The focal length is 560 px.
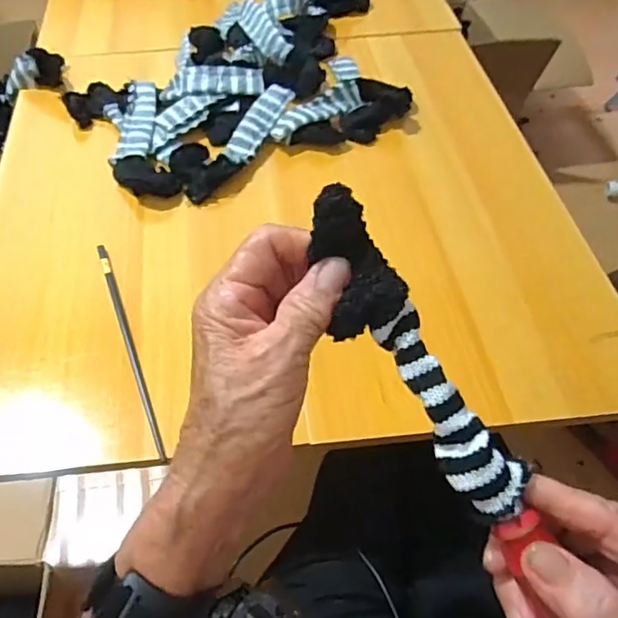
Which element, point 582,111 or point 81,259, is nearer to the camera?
point 81,259

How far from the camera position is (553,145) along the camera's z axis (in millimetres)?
1662

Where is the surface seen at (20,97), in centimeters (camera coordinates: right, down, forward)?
(-36.6, -26.8, 70.0)

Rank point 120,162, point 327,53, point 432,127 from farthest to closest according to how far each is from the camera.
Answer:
1. point 327,53
2. point 432,127
3. point 120,162

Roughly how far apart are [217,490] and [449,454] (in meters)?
0.104

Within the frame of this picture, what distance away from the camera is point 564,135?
1636 millimetres

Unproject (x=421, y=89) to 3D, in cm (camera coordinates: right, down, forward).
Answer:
(13.9, -27.4, 73.2)

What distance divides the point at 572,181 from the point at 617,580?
148.9 centimetres

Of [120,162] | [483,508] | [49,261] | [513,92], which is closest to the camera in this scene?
[483,508]

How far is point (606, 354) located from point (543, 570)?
0.307 metres

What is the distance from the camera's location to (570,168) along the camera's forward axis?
1621 millimetres

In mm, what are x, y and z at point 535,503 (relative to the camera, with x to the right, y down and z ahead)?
(98, 85, 250)

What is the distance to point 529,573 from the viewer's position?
0.237 metres

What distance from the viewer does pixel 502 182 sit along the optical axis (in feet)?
2.047

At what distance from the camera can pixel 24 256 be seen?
53.3 cm

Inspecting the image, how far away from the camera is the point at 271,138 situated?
0.647m

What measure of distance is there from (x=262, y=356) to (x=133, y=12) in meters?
0.799

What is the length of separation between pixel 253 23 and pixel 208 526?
0.689 metres

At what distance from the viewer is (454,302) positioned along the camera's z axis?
523 millimetres

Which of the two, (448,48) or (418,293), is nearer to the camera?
(418,293)

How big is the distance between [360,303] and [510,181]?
1.456 ft

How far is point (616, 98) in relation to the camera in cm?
154.7

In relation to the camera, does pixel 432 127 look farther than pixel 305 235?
Yes
